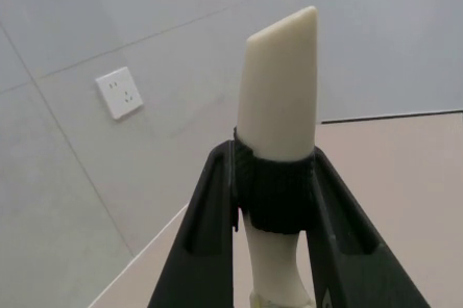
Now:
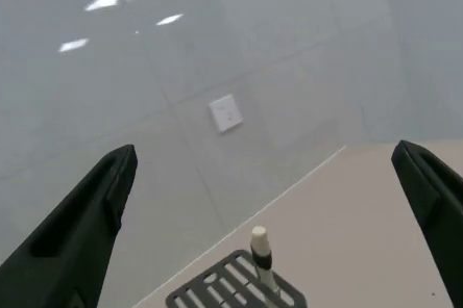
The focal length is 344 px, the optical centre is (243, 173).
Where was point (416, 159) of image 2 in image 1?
on the gripper
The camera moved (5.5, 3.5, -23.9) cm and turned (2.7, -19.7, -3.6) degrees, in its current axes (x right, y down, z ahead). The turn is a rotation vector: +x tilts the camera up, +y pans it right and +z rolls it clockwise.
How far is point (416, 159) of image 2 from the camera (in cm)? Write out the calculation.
Match in image 1: it moves with the camera, so can't triangulate
Depth by eye ≈ 11.4 cm
